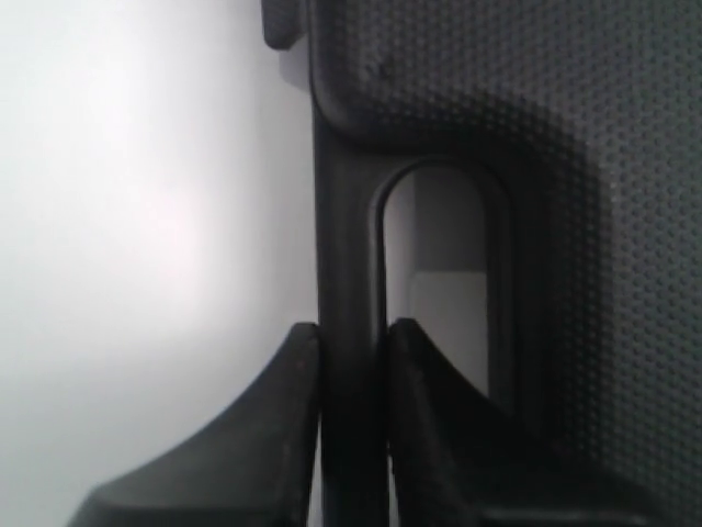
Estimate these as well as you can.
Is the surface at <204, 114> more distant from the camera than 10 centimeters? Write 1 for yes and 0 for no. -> 1
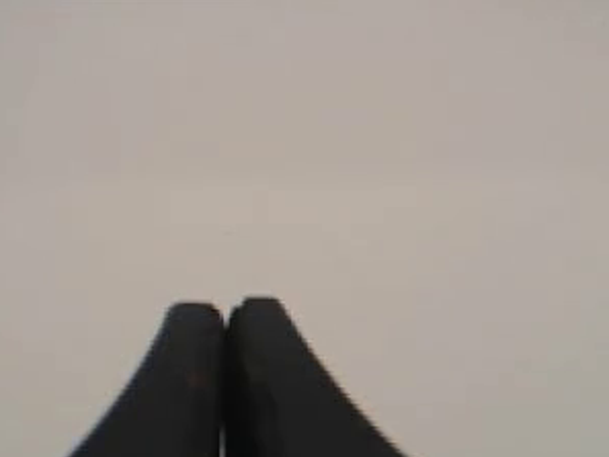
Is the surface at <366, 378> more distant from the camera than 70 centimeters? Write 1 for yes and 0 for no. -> 0
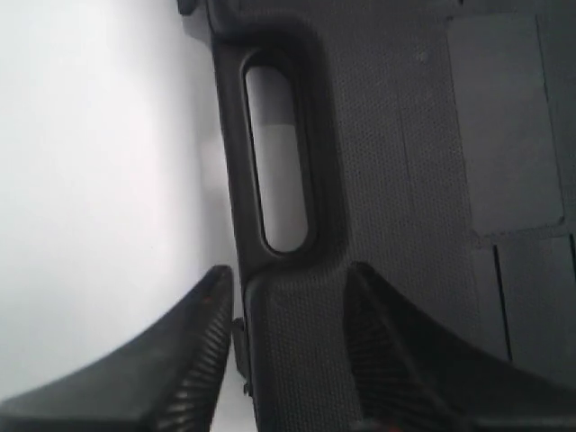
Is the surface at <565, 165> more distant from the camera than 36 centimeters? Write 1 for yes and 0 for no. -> 0
